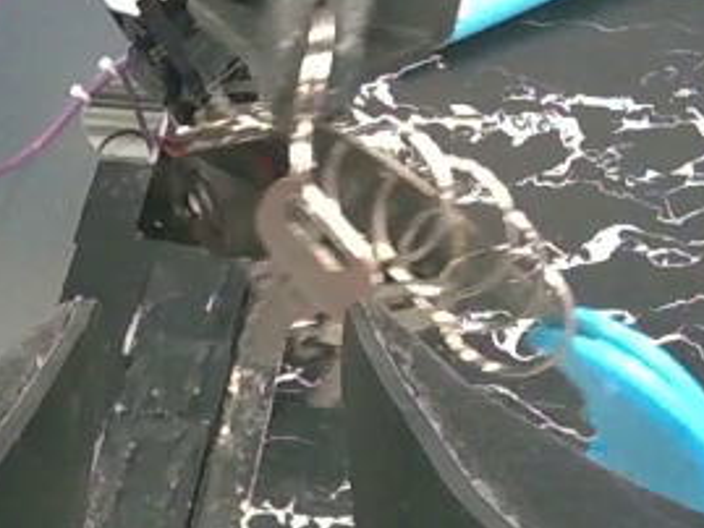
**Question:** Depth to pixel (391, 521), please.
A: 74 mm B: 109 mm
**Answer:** B: 109 mm

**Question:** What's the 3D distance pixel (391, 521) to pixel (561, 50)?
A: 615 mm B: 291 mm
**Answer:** A: 615 mm

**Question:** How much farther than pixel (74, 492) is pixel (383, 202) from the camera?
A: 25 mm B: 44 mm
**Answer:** B: 44 mm

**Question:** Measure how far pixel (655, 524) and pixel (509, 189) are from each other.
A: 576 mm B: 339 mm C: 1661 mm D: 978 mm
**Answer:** A: 576 mm

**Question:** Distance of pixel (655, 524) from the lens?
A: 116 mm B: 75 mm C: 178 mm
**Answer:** B: 75 mm

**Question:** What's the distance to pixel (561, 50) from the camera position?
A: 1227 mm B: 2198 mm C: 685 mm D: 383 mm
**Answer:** C: 685 mm

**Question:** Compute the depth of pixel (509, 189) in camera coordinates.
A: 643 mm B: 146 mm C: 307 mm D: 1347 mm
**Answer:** A: 643 mm

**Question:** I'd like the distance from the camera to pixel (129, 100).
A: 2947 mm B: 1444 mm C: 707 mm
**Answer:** C: 707 mm

